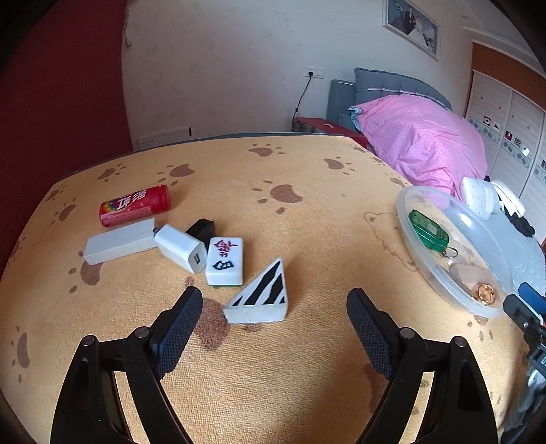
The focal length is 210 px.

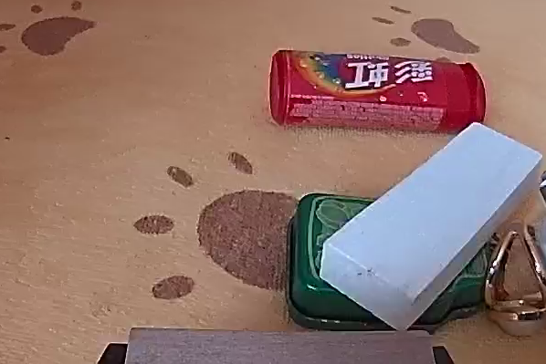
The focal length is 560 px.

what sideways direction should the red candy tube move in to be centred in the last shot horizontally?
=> Left.
